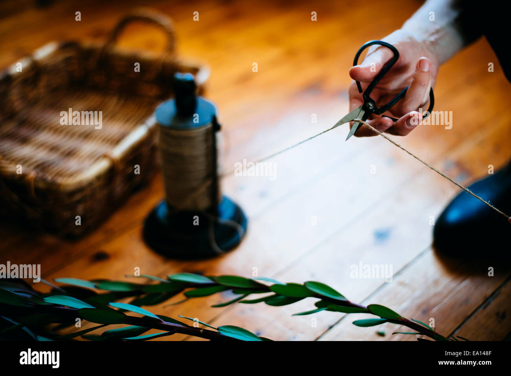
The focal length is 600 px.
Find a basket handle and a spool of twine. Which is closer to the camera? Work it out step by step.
Basket handle: at (146, 18), depth ≈ 122.3 cm
Spool of twine: at (190, 167), depth ≈ 103.0 cm
Compare the depths: 103.0 < 122.3
Closer: spool of twine
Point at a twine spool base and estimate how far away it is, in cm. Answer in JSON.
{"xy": [192, 235], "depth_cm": 108.4}
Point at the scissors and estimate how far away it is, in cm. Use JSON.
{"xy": [366, 98], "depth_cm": 80.8}
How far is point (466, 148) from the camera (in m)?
1.322
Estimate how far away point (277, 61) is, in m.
1.684
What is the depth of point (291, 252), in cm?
109.3
